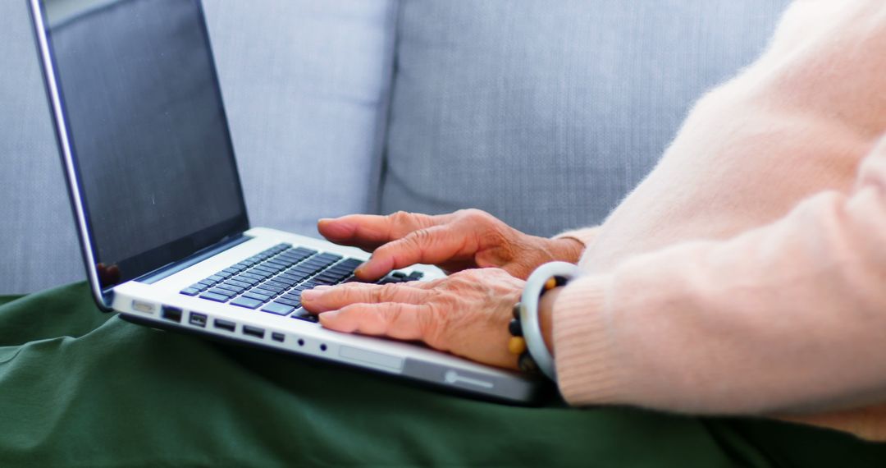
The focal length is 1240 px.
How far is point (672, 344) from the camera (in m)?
0.660
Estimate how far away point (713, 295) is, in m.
0.657
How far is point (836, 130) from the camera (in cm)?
73.2
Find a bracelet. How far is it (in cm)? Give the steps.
Pixel: (530, 318)
Endpoints: (523, 371), (551, 262)
Apparent size = √((551 - 523)² + (371 - 262)²) = 113 px
Real size ≈ 6.6 cm
Depth = focal length × real size / apparent size = 1240 × 6.6 / 113 = 72.4 cm
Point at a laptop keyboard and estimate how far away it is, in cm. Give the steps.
Pixel: (281, 279)
Endpoints: (180, 291), (420, 272)
Apparent size = √((420 - 180)² + (291 - 272)²) = 241 px
Real size ≈ 16.5 cm
Depth = focal length × real size / apparent size = 1240 × 16.5 / 241 = 84.9 cm
